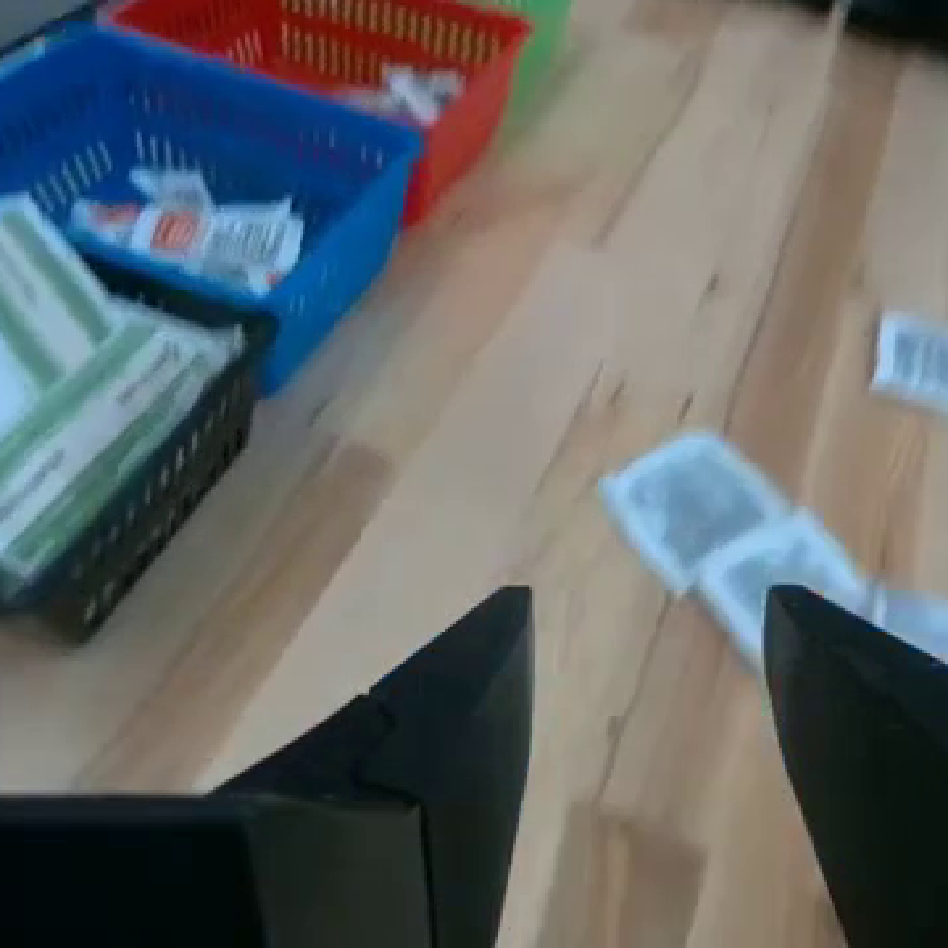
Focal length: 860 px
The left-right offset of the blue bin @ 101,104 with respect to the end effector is 20.8 cm to the left.
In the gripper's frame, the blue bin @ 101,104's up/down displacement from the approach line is 8.3 cm up.
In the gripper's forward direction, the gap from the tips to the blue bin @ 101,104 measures 28.5 cm.
